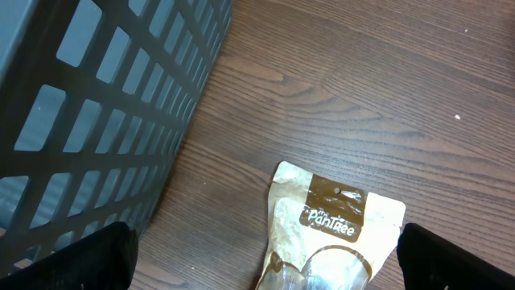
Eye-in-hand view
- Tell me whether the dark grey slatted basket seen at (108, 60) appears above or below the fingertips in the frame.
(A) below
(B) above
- (B) above
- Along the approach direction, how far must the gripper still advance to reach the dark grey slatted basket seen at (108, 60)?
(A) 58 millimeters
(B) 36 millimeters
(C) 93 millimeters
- (A) 58 millimeters
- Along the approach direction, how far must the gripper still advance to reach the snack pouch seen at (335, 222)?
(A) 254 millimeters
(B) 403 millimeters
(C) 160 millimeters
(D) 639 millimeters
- (C) 160 millimeters
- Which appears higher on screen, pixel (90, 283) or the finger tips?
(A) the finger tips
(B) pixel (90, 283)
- (A) the finger tips
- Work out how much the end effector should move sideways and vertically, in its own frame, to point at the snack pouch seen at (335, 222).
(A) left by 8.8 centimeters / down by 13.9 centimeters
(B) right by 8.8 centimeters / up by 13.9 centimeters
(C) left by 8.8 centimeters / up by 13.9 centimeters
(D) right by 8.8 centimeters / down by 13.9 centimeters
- (D) right by 8.8 centimeters / down by 13.9 centimeters
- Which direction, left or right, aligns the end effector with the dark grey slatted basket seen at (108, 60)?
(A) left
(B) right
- (A) left
